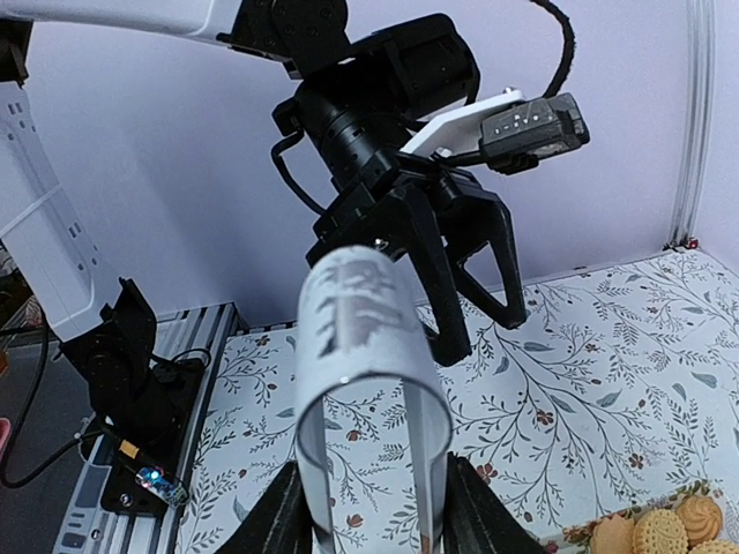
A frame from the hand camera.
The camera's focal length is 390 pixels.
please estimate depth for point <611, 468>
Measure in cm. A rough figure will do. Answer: 24cm
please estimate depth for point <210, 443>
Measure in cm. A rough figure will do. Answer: 32cm
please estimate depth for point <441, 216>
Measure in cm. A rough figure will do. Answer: 22cm
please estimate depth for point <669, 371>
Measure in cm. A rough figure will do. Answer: 30cm
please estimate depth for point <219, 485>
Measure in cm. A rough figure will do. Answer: 28cm
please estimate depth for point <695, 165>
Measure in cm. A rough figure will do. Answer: 45cm
